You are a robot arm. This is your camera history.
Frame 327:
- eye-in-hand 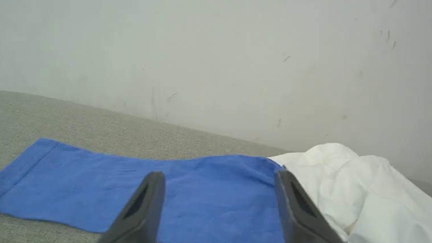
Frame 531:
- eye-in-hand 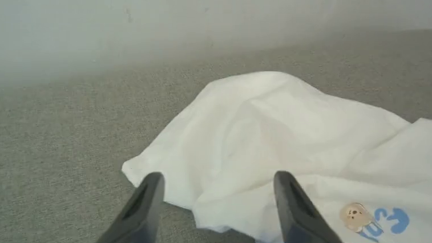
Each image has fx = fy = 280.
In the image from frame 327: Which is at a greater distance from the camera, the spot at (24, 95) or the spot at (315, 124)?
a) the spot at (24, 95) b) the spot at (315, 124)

b)

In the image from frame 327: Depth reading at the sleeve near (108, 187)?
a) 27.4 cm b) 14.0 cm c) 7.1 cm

a)

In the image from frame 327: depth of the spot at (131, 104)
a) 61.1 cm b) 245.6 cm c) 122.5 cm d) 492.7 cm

a)

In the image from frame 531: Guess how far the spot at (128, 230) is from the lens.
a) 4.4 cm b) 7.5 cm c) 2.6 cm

b)

